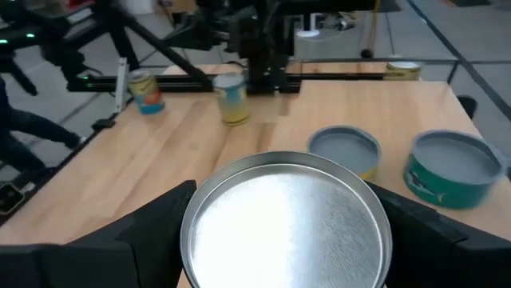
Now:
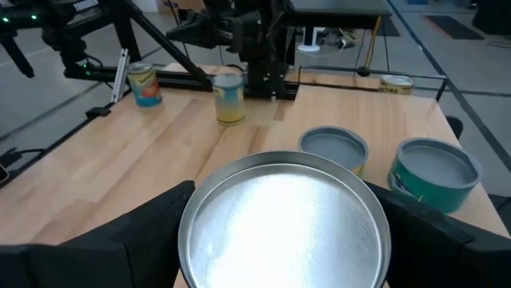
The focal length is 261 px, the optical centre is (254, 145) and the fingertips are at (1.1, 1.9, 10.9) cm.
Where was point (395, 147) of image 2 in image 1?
[409, 142]
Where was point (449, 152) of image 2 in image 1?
[468, 143]
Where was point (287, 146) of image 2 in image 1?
[294, 145]
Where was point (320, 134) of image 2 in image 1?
[330, 134]
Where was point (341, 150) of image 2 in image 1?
[352, 150]
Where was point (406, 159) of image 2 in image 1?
[422, 155]
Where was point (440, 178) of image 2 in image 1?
[459, 174]
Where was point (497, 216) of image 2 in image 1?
out of view
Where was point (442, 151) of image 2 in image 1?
[460, 143]
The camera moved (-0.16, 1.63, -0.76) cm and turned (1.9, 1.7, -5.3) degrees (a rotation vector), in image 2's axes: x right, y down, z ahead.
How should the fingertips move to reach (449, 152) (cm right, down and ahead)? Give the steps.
Match in image 1: (468, 143)
Lens distortion: small
Without the rotation = (468, 143) rotated by (-1.9, -1.7, 5.3) degrees = (455, 171)
Parallax in y = 171 - 152 = 19 px
Pixels from centre = 171 - 145 = 26 px
Depth = (focal length * move down - pixels from centre * move ahead) / parallax = (261 * 1.63 - 26 * (-0.76)) / 19 = (425.43 - (-19.76)) / 19 = 445.19 / 19 = 23.4 cm
Right of the camera ≈ 17.8 cm
Down from the camera ≈ 0.6 cm
From the fingertips = (right, down, depth) - fingertips = (17.8, 0.6, 23.4) - (1.1, 1.9, 10.9) = (16.7, -1.3, 12.5) cm
Between the fingers? no
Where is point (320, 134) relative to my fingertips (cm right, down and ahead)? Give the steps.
Match in image 1: (330, 134)
Lens distortion: small, but the point shifts too little to triangulate reliably
Estimated depth ≈ 26.3 cm
Right of the camera = (x - centre x) * depth / focal length = (320 - 254) * 26.3 / 261 = 6.7 cm
Down from the camera = (y - centre y) * depth / focal length = (134 - 145) * 26.3 / 261 = -1.1 cm
From the fingertips = (right, down, depth) - fingertips = (6.7, -1.1, 26.3) - (1.1, 1.9, 10.9) = (5.6, -3.0, 15.4) cm
Between the fingers? no
